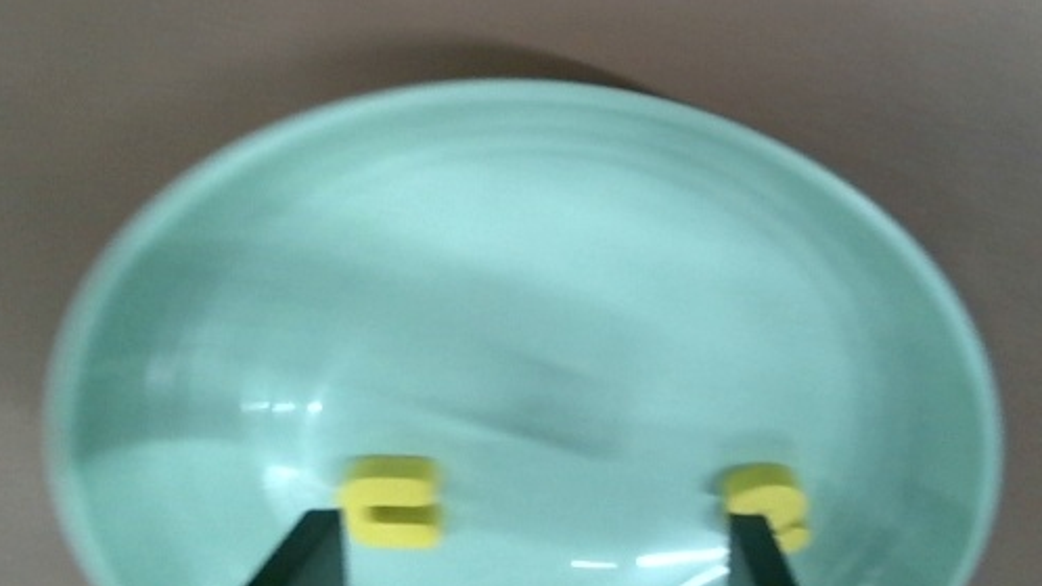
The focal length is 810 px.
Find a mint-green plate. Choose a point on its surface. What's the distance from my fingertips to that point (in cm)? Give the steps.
Where the fingertips would meet: pixel (541, 545), depth ≈ 16.4 cm
Mint-green plate: pixel (593, 298), depth ≈ 17.3 cm
Ahead = object depth - fingertip depth = 17.3 - 16.4 = 0.9 cm
Right of the fingertips ≈ 1.0 cm
Down from the fingertips ≈ -5.0 cm
Distance = √(ahead² + right² + down²) = √(0.9² + 1.0² + (-5.0)²) = 5.2 cm
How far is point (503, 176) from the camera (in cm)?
15.8
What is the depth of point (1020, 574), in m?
0.222
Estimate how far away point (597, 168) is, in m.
0.157
